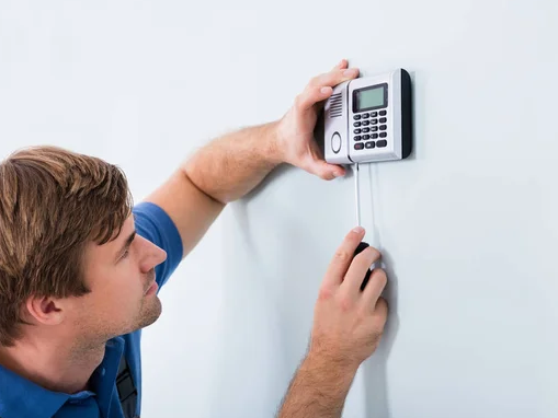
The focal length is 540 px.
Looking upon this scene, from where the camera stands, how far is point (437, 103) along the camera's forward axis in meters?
0.74

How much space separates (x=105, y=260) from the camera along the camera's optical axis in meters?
0.84

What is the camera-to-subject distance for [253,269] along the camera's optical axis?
1003 mm

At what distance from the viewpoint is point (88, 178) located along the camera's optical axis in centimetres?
83

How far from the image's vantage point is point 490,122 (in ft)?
2.27

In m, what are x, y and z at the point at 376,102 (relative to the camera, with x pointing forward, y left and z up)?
(0.76, -0.14, 0.15)

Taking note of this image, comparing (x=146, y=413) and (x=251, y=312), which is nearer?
(x=251, y=312)

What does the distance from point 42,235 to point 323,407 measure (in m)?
0.48

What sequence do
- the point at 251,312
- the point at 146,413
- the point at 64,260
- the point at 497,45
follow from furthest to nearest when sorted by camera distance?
the point at 146,413
the point at 251,312
the point at 64,260
the point at 497,45

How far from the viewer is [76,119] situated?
134 cm

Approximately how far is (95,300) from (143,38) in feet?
1.96

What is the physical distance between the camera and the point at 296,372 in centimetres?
84

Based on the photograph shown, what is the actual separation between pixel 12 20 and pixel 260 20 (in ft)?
2.94

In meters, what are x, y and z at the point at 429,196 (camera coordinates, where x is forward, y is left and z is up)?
(0.76, -0.21, 0.02)

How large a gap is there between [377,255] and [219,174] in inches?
13.7

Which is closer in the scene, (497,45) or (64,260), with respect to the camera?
(497,45)

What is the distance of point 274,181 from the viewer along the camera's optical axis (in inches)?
38.0

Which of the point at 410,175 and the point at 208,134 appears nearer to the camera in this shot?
the point at 410,175

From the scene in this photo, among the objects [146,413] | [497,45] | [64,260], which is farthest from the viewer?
[146,413]

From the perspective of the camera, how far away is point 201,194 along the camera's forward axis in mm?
1065

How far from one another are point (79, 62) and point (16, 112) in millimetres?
312

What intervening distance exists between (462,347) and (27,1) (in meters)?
1.36

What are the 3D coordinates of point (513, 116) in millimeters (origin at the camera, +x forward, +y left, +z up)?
(672, -288, 114)
